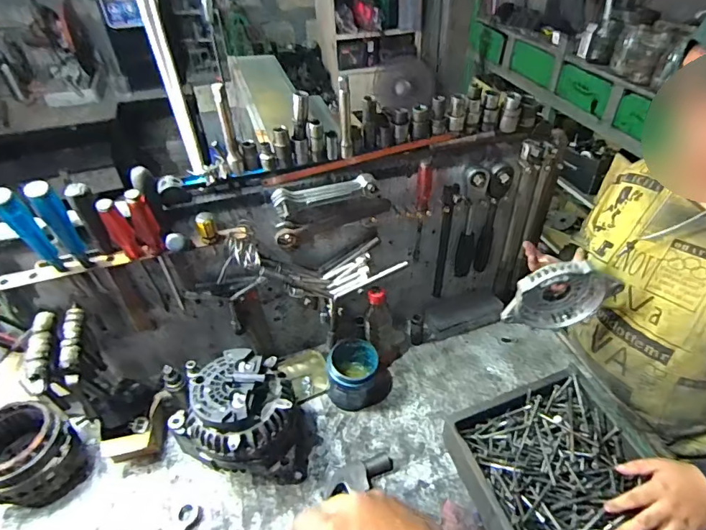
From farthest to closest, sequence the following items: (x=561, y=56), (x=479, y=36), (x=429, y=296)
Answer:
(x=479, y=36), (x=561, y=56), (x=429, y=296)

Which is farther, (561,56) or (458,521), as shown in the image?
(561,56)

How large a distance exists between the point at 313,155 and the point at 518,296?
0.385 m

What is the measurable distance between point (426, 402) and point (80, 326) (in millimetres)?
574

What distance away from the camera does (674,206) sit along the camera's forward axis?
2.407 feet

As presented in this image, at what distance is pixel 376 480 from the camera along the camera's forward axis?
747 mm

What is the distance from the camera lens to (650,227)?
29.79 inches

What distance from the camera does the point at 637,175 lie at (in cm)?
81.6

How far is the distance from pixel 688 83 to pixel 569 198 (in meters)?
1.453

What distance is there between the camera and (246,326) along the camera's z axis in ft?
2.866

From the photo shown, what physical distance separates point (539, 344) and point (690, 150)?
461 millimetres

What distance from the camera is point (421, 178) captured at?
0.746 meters

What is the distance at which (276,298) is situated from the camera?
85.9 centimetres

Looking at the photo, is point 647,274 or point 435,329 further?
point 435,329

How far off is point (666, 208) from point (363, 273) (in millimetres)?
522

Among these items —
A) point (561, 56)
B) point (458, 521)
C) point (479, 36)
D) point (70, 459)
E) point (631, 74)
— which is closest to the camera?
point (458, 521)

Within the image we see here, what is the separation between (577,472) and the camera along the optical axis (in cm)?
65.0

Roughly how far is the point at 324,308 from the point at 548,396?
41.1cm

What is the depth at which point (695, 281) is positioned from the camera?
2.207ft

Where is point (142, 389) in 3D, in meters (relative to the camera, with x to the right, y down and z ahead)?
(-0.337, 0.202, 0.779)

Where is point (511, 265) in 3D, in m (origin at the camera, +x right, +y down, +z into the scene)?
(0.337, 0.002, 0.960)

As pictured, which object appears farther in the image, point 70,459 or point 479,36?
point 479,36

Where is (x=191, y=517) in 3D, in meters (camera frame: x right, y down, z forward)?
(-0.244, 0.385, 0.726)
